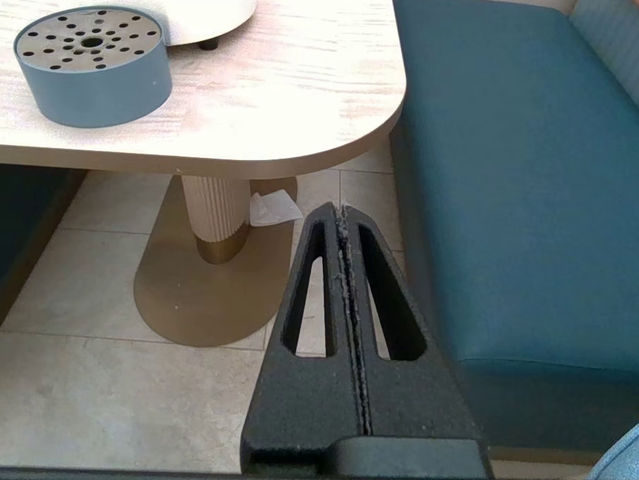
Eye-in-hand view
Prompt: Could you tell me how far apart pixel x=620, y=72 and pixel x=73, y=30 really are?
[A] 23.7 in [B] 49.8 in [C] 34.3 in [D] 16.3 in
Response: [B] 49.8 in

Prompt: Could you tell me how far apart pixel x=545, y=278 and pixel x=126, y=60 really are?
[A] 44.2 in [B] 23.4 in
Response: [B] 23.4 in

Prompt: Could you tell me how far apart pixel x=626, y=197 and pixel x=638, y=406 really are?
[A] 8.3 in [B] 13.0 in [C] 3.3 in [D] 5.2 in
Response: [B] 13.0 in

